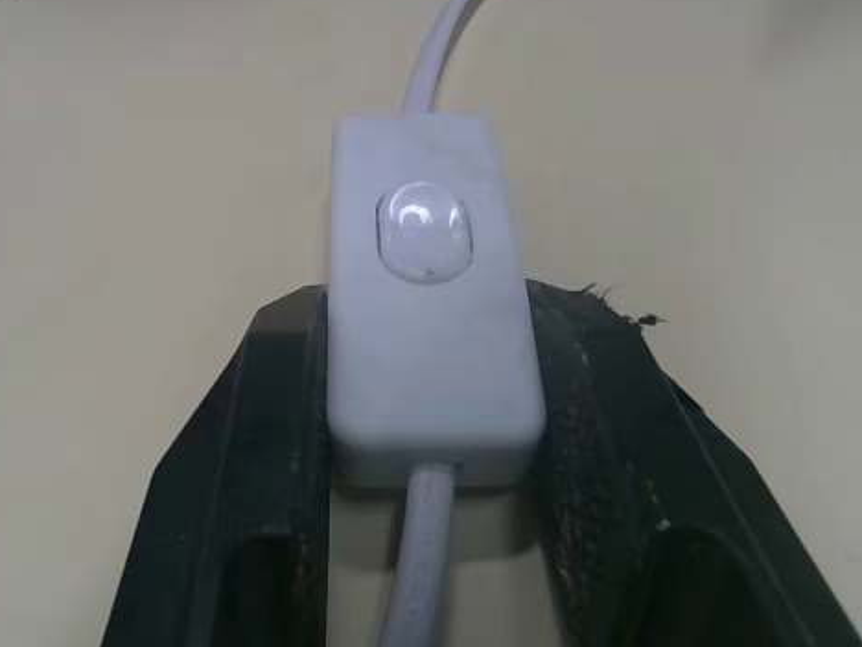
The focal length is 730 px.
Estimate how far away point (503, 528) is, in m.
0.080
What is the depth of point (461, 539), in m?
0.080
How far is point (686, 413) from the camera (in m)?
0.072
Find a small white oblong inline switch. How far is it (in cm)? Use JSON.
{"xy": [424, 227], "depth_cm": 9.4}
